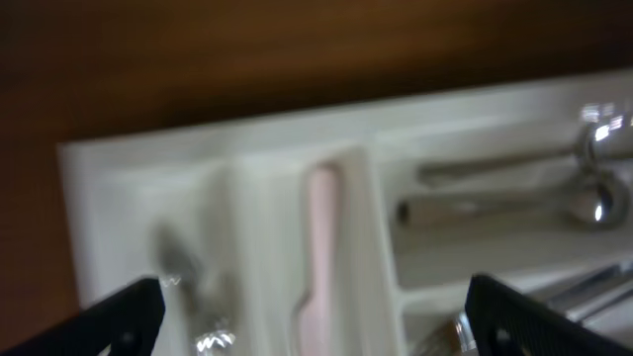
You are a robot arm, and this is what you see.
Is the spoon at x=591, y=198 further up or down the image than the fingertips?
Up
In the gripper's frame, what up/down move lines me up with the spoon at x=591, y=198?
4.3cm down
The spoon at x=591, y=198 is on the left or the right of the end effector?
Right
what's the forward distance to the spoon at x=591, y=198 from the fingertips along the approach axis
13.3cm
